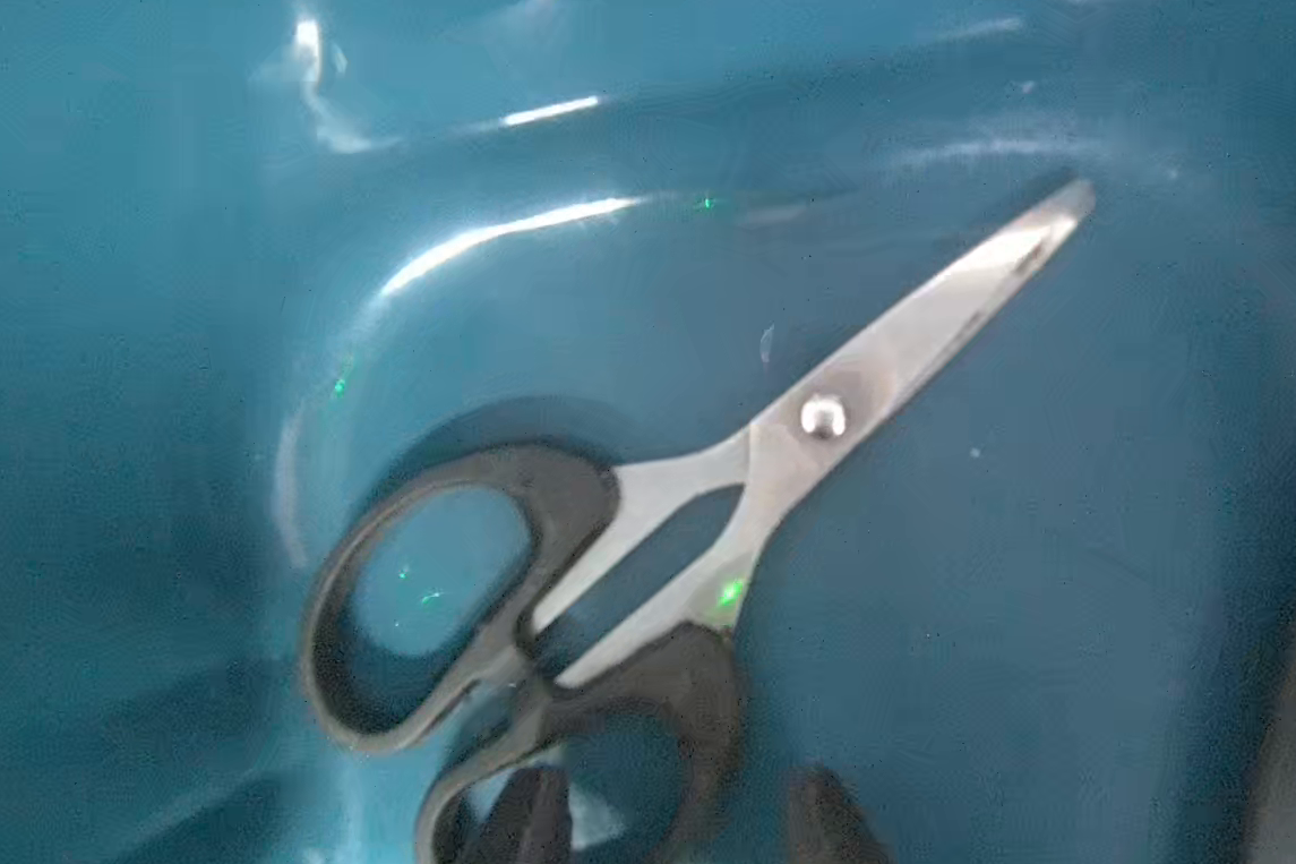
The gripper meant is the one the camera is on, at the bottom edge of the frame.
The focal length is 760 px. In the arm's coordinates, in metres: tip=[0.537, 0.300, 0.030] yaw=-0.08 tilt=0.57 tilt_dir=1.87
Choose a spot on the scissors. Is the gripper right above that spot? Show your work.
Scissors: at (660, 668)
Where the gripper would land: (689, 784)
Error right in the picture ≈ -0.004 m
Error up in the picture ≈ 0.015 m
Picture right, in the arm's axes = (cos(yaw), sin(yaw)) = (cos(-0.08), sin(-0.08)) = (0.997, -0.080)
Picture up, in the arm's axes = (-sin(yaw), cos(yaw)) = (0.080, 0.997)
Move = error right × picture right + error up × picture up = -0.004 × (0.997, -0.080) + 0.015 × (0.080, 0.997) = (-0.003, 0.015) m
Goal = tip + move = (0.537, 0.300) + (-0.003, 0.015) = (0.534, 0.315) m
Distance to move = √((-0.003)² + 0.015²) = 0.015 m
Lined up (within 0.02 m)? 0.015 < 0.02, so yes
